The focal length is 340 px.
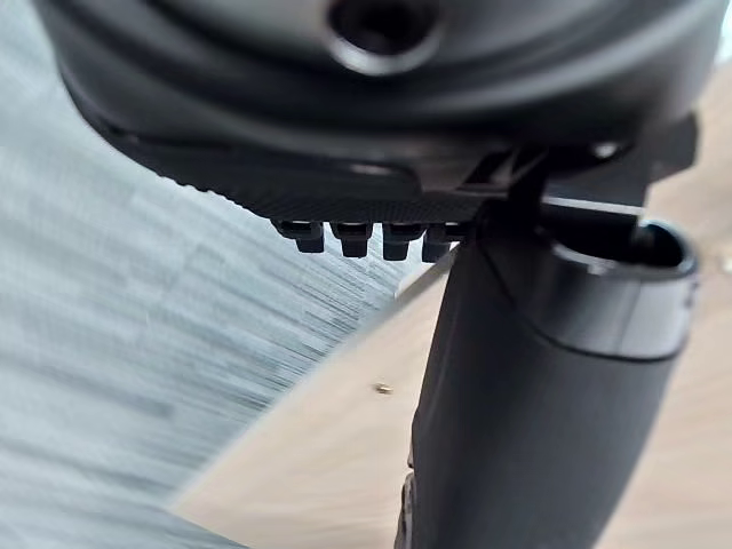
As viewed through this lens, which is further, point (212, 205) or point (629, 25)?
point (212, 205)

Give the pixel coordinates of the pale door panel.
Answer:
(310, 458)

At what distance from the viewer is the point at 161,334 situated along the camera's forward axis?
720 millimetres

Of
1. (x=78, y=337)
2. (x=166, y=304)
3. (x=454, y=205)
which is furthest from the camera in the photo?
(x=166, y=304)

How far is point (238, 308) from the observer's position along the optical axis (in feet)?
2.703

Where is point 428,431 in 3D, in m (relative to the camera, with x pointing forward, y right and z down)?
(0.068, 0.010, 0.028)

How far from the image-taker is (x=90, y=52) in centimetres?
4.3

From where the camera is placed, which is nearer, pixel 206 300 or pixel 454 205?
pixel 454 205

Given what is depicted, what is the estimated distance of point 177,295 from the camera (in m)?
0.761

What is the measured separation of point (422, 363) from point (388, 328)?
0.087 ft

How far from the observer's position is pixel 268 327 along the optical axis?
0.849 m

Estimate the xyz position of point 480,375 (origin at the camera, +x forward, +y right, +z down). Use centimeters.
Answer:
(5.4, 1.6, 1.3)

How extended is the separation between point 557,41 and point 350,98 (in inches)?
0.97

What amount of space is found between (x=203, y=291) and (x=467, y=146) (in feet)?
2.814

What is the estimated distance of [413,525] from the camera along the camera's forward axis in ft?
0.257

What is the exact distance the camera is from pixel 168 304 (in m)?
0.745

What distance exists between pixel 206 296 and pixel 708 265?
2.795ft

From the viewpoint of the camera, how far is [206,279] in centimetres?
80.4
